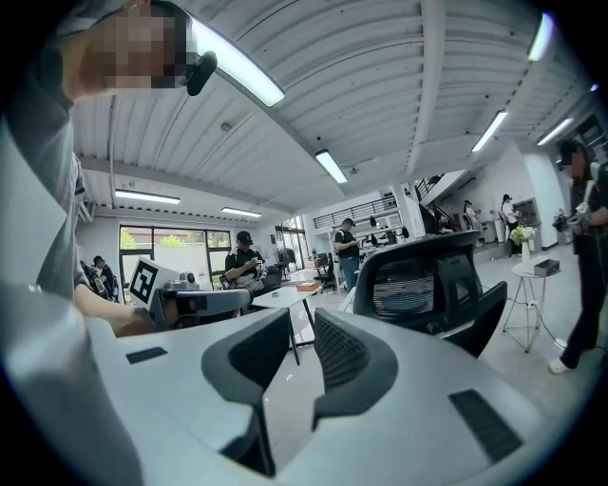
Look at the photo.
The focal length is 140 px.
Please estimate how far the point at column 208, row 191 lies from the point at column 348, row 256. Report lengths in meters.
3.113 m
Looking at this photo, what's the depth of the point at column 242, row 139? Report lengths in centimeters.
Somewhere near 169.7 cm.
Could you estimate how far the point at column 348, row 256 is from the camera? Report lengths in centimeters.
It's 265.2 cm away.
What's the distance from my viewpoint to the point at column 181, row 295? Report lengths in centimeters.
Approximately 13.9 cm.
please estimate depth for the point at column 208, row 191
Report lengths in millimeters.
I'd say 2546 mm.
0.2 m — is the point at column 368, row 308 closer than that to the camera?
no
